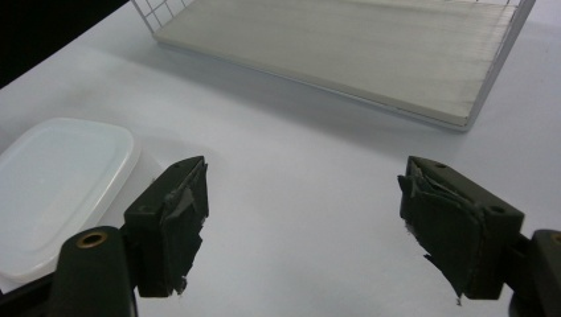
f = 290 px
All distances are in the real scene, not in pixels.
The distance separating point column 383, row 209 and point column 324, row 68 is roughly 0.15m.
Comparing the container at pixel column 57, row 180 and point column 469, row 256, the smaller distance from the camera belongs to point column 469, row 256.
Of point column 426, row 40 and point column 285, row 275, nearest the camera position is point column 285, row 275.
Seen from the camera, point column 324, row 68 lies at a depth of 0.28m.
The z-distance from the camera to point column 502, row 161 is 0.20m.
The camera sees point column 476, row 239 at a depth of 0.07m.
